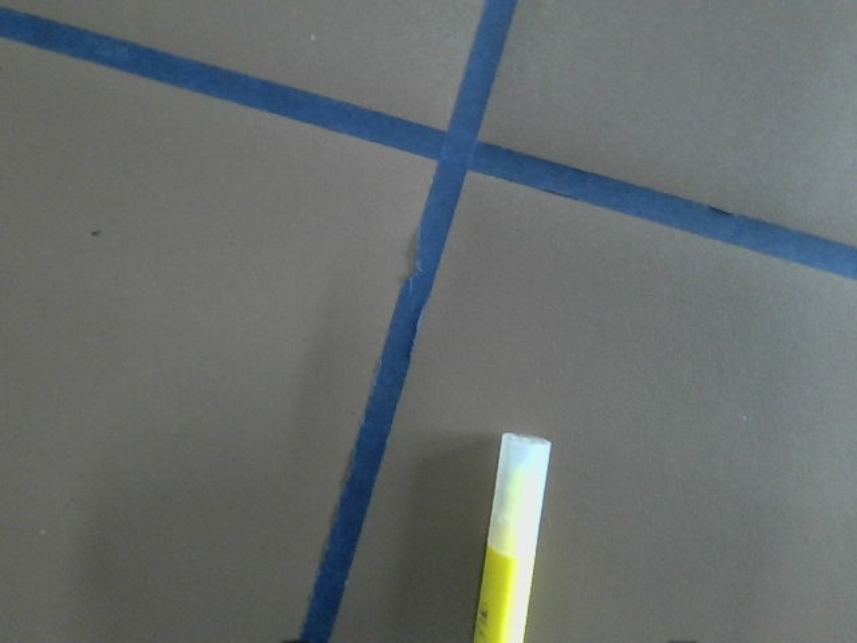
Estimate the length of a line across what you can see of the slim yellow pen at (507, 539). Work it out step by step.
Real span ≈ 1.6 cm
Opposite edges: (488, 537), (536, 544)
Span in pixels = sqrt((536 - 488)^2 + (544 - 537)^2) = 49 px
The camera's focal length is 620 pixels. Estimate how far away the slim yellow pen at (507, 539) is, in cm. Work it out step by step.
Depth = focal length * real span / span in pixels = 620 * 1.6 / 49 = 20.2 cm
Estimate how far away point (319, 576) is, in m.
0.210
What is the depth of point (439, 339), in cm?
20.9
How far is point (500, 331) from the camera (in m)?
0.209
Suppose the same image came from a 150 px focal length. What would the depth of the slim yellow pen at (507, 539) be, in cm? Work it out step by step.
Depth = focal length * real span / span in pixels = 150 * 1.6 / 49 = 4.9 cm
